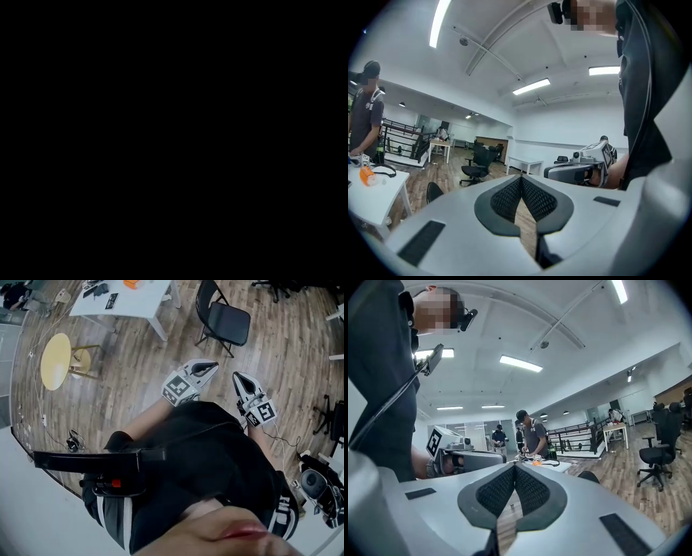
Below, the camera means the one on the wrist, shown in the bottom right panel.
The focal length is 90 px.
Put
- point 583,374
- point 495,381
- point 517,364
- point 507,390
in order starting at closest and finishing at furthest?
point 517,364 < point 583,374 < point 495,381 < point 507,390

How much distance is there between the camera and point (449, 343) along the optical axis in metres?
1.550

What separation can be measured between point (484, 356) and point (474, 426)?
3.678 meters

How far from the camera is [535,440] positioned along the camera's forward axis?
1570 millimetres

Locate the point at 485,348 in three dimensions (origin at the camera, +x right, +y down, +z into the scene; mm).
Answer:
(-963, -1975, 2093)

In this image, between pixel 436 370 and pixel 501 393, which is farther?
pixel 501 393

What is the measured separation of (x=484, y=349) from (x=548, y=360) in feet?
7.322

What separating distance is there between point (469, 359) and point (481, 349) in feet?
1.676

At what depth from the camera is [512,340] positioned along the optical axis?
6.702ft

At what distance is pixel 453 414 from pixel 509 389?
3.439 m

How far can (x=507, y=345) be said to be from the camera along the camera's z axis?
2.157 m

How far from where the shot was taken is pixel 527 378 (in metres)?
3.908

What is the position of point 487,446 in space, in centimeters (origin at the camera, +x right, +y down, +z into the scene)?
(-182.4, 158.8, 481.3)

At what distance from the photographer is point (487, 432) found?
16.359ft

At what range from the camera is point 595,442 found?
229.7cm

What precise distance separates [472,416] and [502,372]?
3.057 metres

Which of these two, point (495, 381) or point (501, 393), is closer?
point (495, 381)

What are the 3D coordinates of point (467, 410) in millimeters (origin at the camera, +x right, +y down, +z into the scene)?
(-3021, -400, 4706)

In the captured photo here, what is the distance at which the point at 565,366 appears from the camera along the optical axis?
2834 mm

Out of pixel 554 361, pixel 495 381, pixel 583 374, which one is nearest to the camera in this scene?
pixel 583 374

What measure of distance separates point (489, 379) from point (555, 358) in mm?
2722

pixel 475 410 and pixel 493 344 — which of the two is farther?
pixel 475 410

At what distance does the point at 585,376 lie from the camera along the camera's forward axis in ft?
7.626
